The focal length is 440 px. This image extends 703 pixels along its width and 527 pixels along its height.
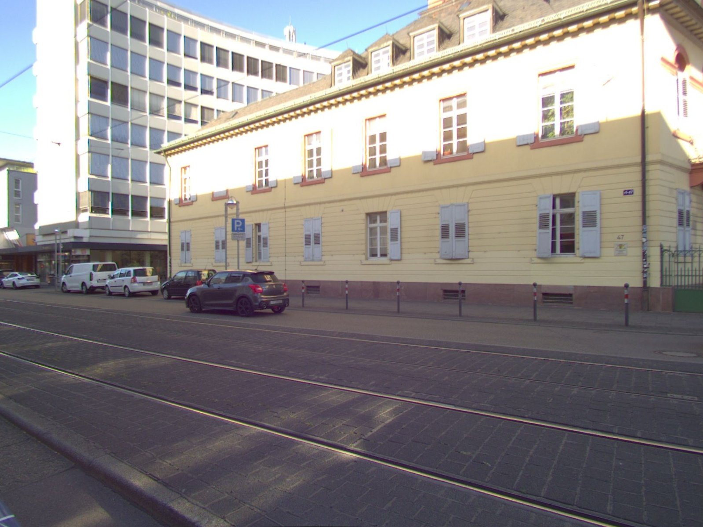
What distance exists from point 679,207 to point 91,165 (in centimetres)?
3940

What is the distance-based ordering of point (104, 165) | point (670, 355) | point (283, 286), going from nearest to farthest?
point (670, 355), point (283, 286), point (104, 165)

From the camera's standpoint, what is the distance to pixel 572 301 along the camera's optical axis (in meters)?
14.9

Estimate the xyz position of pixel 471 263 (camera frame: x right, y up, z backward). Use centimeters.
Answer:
(439, 1, -1652)

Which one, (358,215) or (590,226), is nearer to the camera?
(590,226)

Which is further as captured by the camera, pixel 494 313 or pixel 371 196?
pixel 371 196

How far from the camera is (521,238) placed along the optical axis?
1557 centimetres

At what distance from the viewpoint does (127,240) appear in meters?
38.3

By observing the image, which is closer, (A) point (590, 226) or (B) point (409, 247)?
(A) point (590, 226)

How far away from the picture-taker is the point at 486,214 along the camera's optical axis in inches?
639

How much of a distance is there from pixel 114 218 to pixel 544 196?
35.4 meters

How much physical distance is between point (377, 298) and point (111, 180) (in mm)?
30126

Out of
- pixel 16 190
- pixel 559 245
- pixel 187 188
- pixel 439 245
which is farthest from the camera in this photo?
pixel 16 190

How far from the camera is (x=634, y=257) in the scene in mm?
13770

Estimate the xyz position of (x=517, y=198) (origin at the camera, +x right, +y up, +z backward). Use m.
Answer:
(5.70, 2.19, -15.62)

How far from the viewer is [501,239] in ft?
52.2

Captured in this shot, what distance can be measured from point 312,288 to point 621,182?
12.9 meters

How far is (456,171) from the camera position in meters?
16.8

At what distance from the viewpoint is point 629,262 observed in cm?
1383

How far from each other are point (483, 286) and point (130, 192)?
34.1 m

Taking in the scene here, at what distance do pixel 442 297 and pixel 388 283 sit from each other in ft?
7.97

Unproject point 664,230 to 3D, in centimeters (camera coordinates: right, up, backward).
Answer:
(903, 92, -1347)

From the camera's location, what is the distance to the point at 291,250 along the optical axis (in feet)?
71.1
